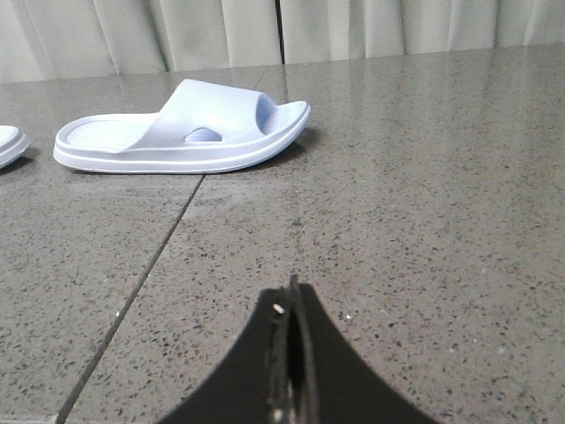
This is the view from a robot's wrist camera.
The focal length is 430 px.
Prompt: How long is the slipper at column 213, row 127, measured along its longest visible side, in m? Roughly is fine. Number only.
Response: 0.23

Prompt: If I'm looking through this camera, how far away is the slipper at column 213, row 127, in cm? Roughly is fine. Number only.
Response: 36

